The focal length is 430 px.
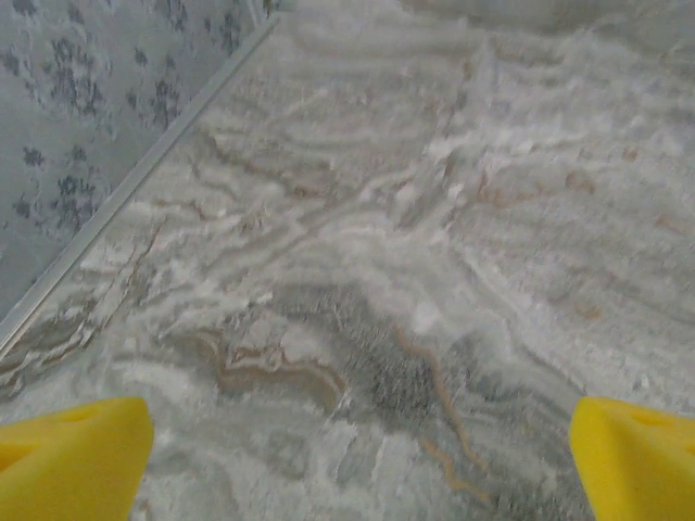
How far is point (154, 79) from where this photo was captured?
0.34 meters

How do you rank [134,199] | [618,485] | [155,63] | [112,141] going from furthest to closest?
1. [155,63]
2. [112,141]
3. [134,199]
4. [618,485]

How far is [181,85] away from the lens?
37.1 cm

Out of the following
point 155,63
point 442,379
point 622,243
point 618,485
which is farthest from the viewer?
point 155,63

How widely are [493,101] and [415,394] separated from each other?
18.7 cm

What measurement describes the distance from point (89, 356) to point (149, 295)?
37 mm

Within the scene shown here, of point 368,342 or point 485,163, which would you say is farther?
point 485,163

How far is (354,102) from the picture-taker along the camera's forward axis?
0.903ft

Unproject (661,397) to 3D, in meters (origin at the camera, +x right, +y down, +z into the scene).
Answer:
(0.111, 0.049, 0.151)

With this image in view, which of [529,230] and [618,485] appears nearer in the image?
[618,485]

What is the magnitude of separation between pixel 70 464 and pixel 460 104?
0.843 ft

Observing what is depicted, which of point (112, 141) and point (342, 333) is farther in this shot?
point (112, 141)

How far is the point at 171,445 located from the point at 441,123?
0.22m

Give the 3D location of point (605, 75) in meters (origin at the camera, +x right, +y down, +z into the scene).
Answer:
(0.155, -0.114, 0.259)

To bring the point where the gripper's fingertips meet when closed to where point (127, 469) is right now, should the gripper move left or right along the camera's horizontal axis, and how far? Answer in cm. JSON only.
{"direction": "left", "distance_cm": 4.7}

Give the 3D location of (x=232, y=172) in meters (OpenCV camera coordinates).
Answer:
(-0.071, -0.053, 0.252)

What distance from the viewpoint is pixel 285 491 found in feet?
0.49

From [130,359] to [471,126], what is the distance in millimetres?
216

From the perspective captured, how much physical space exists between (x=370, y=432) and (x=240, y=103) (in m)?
0.23

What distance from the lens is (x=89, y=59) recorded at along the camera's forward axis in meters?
0.29

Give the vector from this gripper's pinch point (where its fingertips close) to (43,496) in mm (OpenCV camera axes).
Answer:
(-48, 1, -29)

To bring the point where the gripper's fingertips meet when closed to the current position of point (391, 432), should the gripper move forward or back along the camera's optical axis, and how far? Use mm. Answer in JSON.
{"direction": "forward", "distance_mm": 63}

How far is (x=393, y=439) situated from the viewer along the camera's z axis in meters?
0.15

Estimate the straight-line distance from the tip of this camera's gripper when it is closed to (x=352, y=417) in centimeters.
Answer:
7.3

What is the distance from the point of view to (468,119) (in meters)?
0.25

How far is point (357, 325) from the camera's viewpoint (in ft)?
0.60

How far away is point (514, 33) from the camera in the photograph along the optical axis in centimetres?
29.9
